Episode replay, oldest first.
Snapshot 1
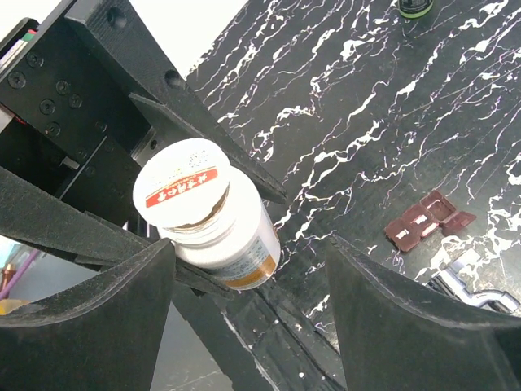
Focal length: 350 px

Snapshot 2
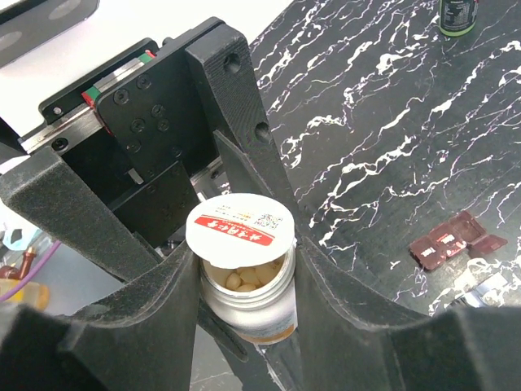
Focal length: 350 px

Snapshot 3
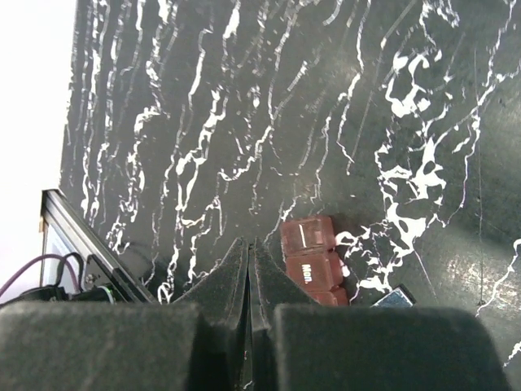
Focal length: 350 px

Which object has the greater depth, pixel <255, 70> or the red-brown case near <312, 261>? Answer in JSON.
{"result": "pixel <255, 70>"}
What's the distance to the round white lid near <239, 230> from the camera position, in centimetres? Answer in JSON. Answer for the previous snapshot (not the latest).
{"result_cm": 12.4}
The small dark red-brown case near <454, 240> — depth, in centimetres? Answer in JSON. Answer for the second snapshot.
{"result_cm": 44.4}
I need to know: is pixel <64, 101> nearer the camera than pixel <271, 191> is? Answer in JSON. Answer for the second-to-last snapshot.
{"result": true}
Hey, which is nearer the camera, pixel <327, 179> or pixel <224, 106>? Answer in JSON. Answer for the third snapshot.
{"result": "pixel <327, 179>"}
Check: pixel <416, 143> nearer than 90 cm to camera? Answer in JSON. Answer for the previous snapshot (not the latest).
{"result": true}
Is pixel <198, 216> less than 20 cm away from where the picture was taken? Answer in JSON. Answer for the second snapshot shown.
{"result": true}
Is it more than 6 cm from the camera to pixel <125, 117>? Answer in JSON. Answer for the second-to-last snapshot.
{"result": true}
